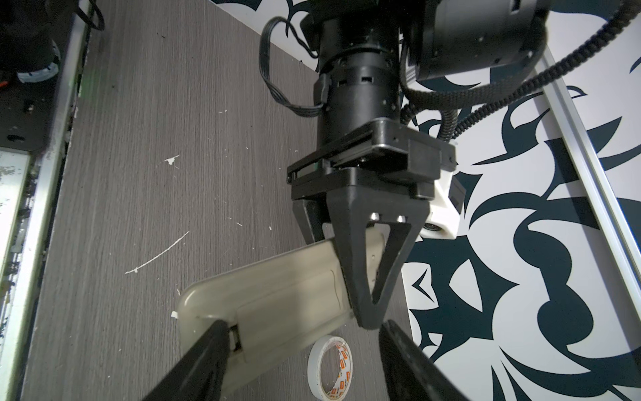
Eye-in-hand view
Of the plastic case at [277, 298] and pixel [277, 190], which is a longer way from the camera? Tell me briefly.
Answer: Pixel [277, 190] is the farther one.
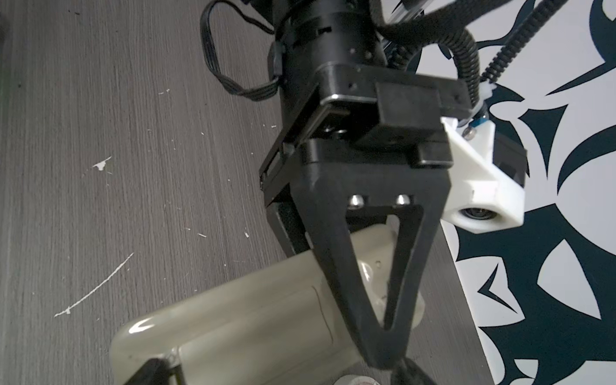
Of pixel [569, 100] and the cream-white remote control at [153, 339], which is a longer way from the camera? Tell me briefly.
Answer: Pixel [569, 100] is the farther one.
